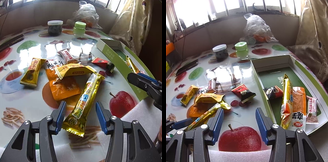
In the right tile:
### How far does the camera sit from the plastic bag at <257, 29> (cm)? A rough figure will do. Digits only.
43

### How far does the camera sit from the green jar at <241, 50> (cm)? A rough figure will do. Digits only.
34

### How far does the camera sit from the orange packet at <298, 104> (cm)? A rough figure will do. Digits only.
16

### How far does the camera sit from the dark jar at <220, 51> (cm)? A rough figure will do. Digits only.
37

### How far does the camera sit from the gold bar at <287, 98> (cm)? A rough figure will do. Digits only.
15

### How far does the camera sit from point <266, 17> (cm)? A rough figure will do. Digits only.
50

